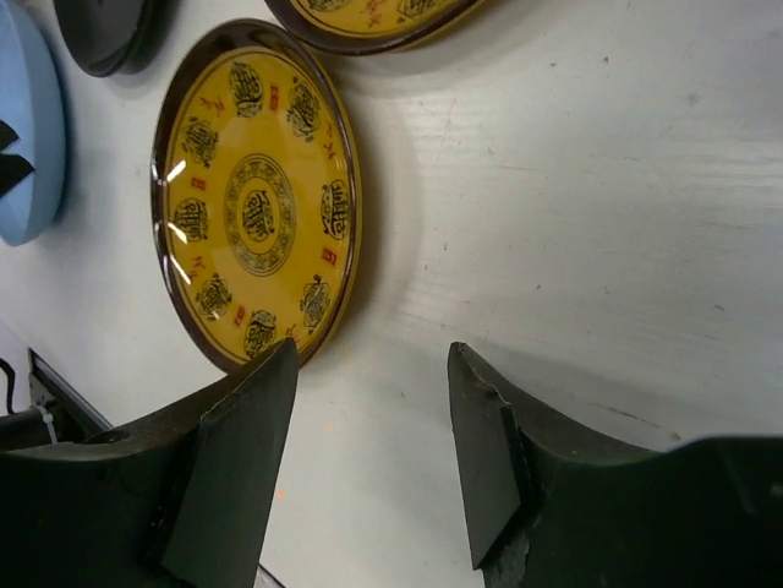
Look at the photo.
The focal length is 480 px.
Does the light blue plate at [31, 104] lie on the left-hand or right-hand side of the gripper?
From what I can see, left.
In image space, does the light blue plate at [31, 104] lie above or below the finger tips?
In the frame, the light blue plate at [31, 104] is above the finger tips.
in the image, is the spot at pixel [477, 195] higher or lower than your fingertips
The spot at pixel [477, 195] is higher in the image.
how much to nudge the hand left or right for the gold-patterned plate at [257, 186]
Close to 5.4 centimetres left.
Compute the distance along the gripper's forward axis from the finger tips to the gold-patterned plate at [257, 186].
9.3 centimetres in the pointing direction.
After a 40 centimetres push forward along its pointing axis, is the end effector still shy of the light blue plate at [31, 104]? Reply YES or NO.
NO
